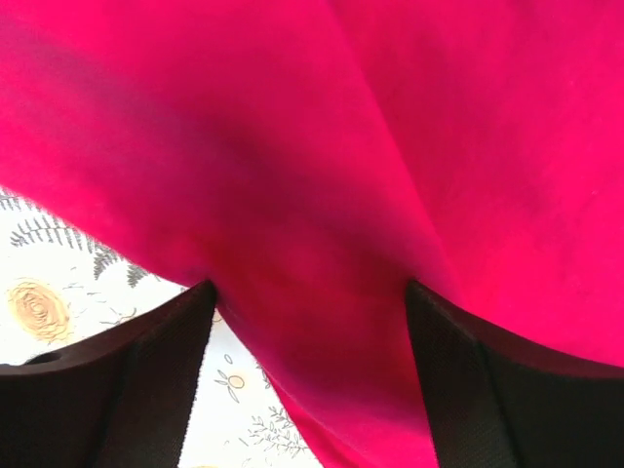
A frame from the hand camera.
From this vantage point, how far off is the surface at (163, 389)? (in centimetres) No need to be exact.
10 centimetres
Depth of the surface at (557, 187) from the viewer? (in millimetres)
142 millimetres
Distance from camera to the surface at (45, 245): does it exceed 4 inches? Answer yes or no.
Yes
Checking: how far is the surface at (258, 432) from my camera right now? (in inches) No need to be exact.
8 inches
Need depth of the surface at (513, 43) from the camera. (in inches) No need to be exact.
5 inches
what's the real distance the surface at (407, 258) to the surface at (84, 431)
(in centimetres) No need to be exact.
12 centimetres
